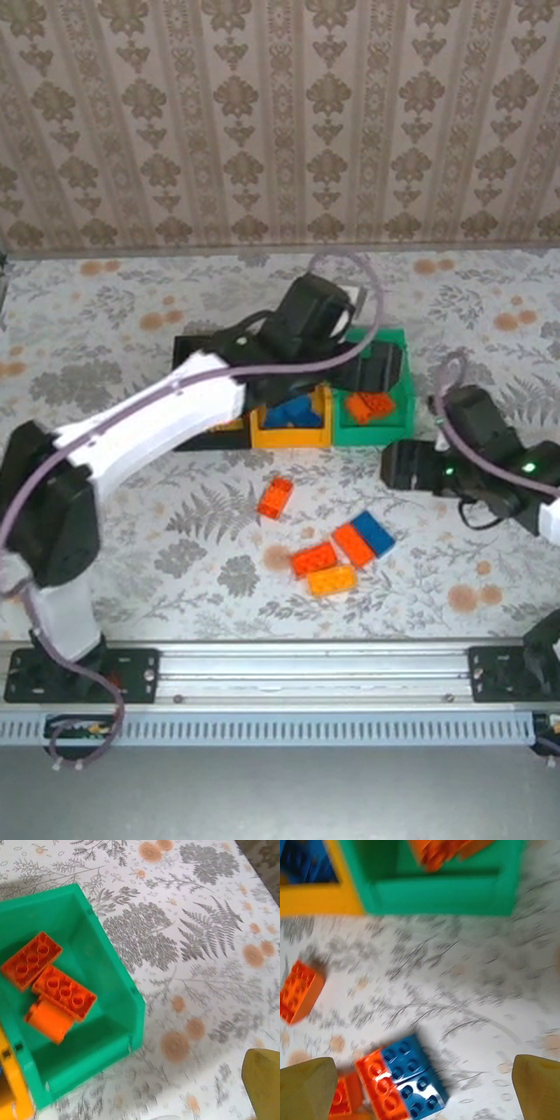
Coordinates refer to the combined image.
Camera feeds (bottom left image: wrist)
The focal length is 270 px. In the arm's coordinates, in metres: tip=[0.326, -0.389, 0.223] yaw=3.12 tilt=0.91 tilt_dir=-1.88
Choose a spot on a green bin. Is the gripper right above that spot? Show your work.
Green bin: at (120, 972)
Spot straight below the gripper: (46, 1073)
Error right in the image ~ 0.056 m
Error up in the image ~ 0.087 m
Image right, in the arm's axes = (cos(yaw), sin(yaw)) = (cos(3.12), sin(3.12)) = (-1.000, 0.022)
Image up, in the arm's axes = (-sin(yaw), cos(yaw)) = (-0.022, -1.000)
Move = error right * image right + error up * image up = 0.056 * (-1.000, 0.022) + 0.087 * (-0.022, -1.000) = (-0.058, -0.086) m
New position = tip + move = (0.326, -0.389) + (-0.058, -0.086) = (0.268, -0.475) m
Distance to move = sqrt((-0.058)**2 + (-0.086)**2) = 0.104 m
Lined up (within 0.02 m)? 0.104 >= 0.02, so no
